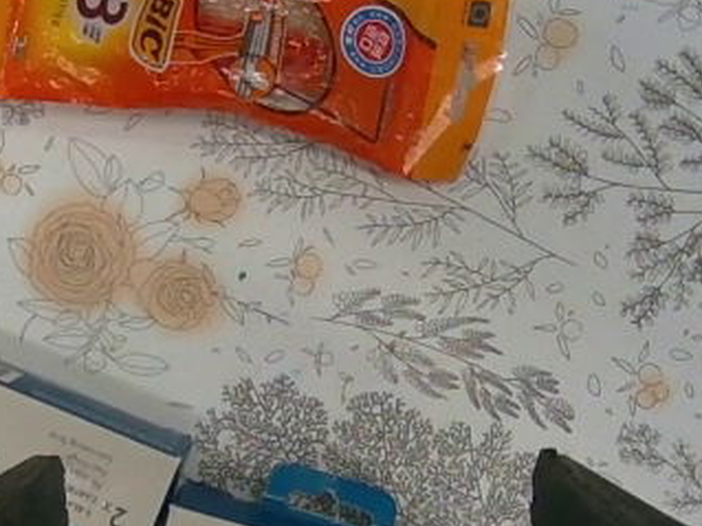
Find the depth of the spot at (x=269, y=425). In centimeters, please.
about 33.8 centimeters

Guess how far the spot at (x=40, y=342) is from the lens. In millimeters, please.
about 334 millimeters

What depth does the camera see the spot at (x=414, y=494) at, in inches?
about 13.4 inches

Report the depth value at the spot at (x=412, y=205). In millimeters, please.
about 342 millimeters

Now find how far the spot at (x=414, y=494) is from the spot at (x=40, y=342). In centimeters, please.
about 16.0 centimeters

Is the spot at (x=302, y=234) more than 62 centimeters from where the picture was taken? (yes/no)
no

